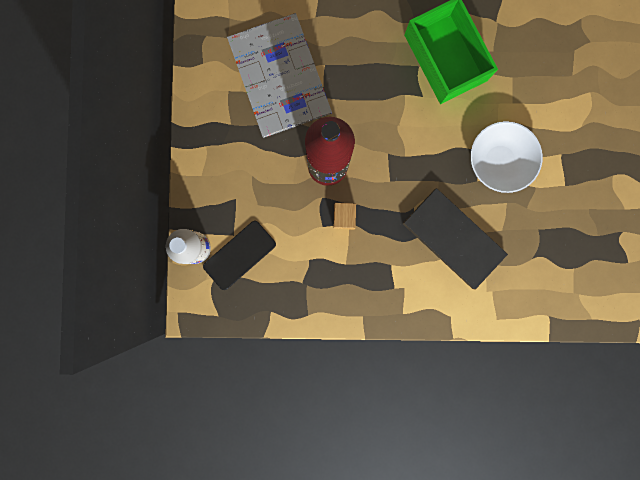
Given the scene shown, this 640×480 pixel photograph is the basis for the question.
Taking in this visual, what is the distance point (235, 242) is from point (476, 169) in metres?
0.541

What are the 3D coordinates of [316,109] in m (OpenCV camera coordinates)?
(-0.008, -0.284, 1.172)

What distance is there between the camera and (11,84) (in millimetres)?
1807

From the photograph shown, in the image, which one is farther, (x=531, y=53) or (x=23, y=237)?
(x=23, y=237)

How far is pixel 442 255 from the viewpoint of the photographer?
114.3 cm

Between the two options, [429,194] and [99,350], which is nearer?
[99,350]

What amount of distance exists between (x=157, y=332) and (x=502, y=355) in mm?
1120

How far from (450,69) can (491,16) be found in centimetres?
15.2

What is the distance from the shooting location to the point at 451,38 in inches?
46.80

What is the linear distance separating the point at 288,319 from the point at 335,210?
10.09 inches

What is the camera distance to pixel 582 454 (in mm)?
1752

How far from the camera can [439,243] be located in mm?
1144

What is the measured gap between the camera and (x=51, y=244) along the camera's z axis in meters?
1.782

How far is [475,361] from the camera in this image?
5.792 ft

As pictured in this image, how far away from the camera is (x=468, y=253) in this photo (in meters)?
1.143

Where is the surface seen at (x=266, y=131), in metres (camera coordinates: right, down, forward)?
(-0.116, -0.236, 1.169)

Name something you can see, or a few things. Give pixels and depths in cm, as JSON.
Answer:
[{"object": "block", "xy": [344, 215], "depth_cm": 113.1}, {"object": "bowl", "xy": [506, 157], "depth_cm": 117.6}]

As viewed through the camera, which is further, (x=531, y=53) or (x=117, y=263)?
(x=531, y=53)
